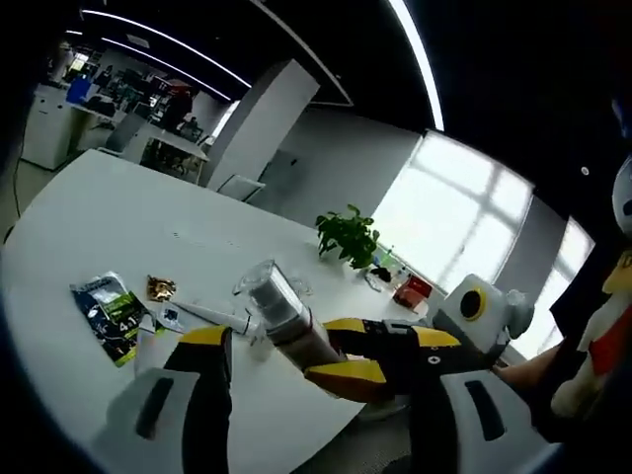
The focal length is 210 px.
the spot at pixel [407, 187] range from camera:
2.548 m
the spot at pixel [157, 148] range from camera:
2.787 m
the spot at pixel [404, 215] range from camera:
2.515 m
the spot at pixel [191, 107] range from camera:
2.926 m
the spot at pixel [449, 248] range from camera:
2.148 m
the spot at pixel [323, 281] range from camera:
0.849 m
